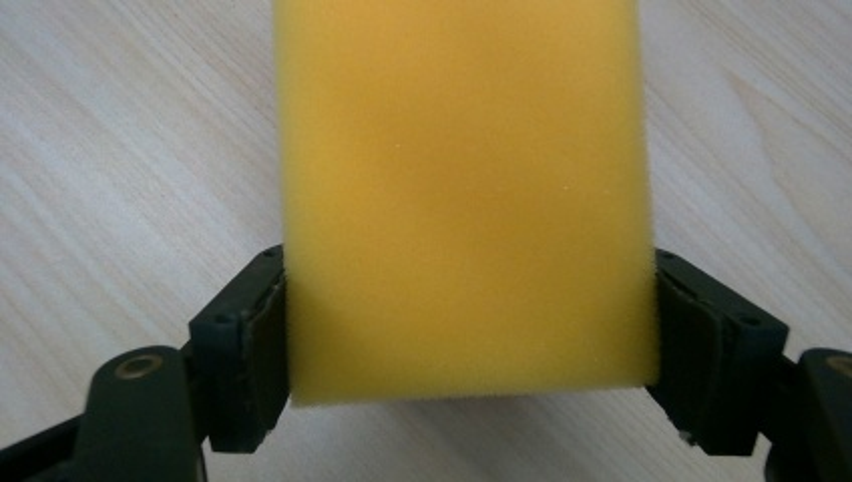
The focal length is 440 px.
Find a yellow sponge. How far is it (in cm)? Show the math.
Position in the image: (469, 262)
Endpoints: (284, 202), (646, 187)
Size in pixels = sqrt((646 - 284)^2 + (202 - 187)^2) = 362 px
Physical size: about 6.7 cm
Depth = focal length * physical size / size in pixels = 440 * 6.7 / 362 = 8.1 cm
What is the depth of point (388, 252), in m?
0.079
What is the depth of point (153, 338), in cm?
13.0
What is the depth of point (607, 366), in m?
0.078
